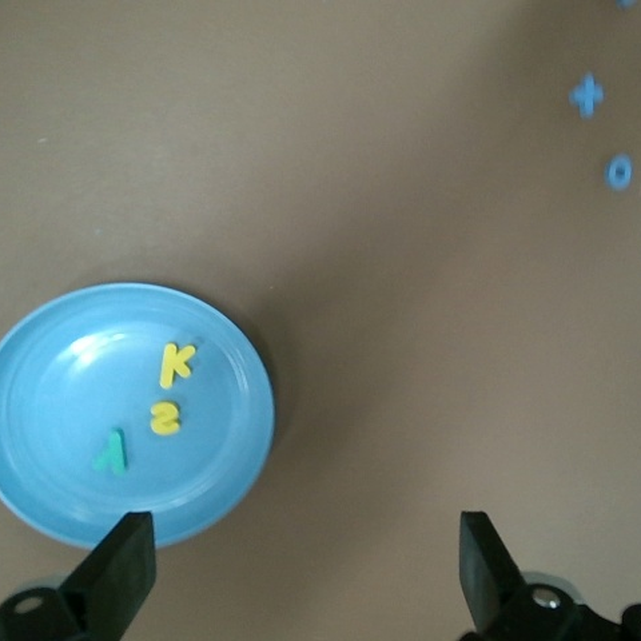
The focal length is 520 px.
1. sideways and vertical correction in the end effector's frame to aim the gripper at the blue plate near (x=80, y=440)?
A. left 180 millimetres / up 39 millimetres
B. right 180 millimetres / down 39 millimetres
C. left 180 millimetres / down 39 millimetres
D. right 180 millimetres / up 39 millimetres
C. left 180 millimetres / down 39 millimetres
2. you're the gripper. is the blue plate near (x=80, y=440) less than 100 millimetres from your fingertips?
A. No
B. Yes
A. No
